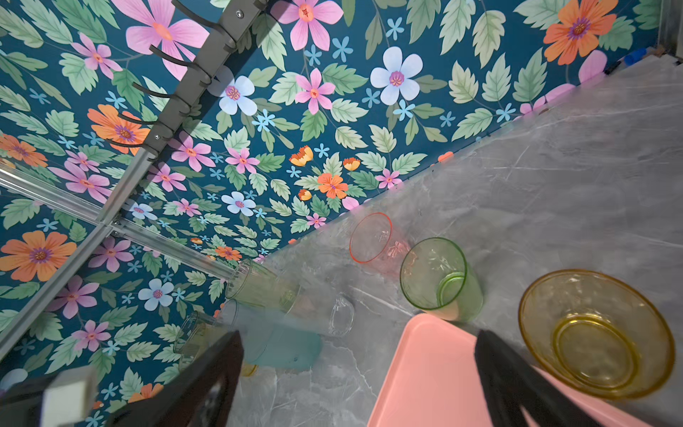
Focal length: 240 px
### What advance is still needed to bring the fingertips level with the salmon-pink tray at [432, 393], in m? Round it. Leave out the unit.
0.10

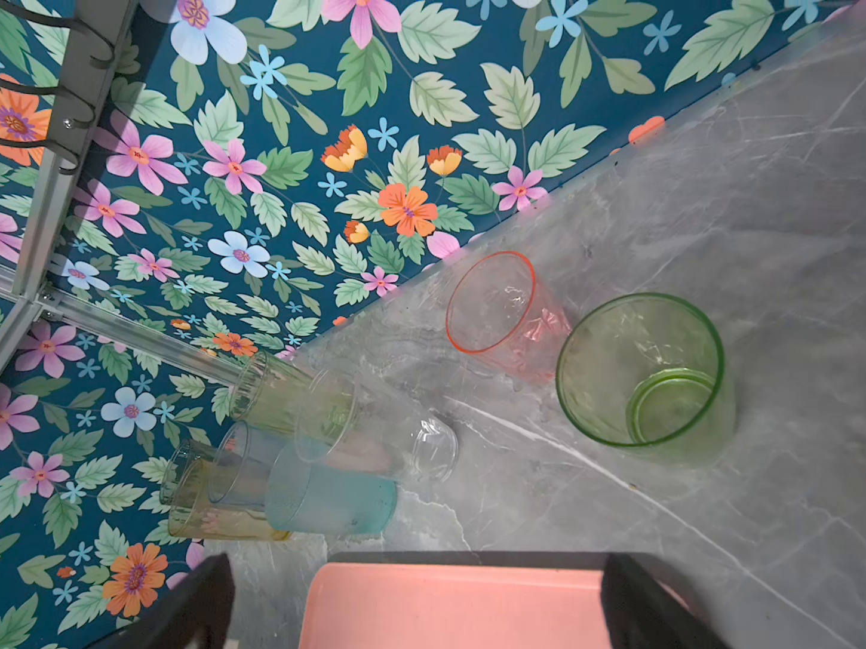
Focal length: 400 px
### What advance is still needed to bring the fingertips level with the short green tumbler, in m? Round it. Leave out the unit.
0.19

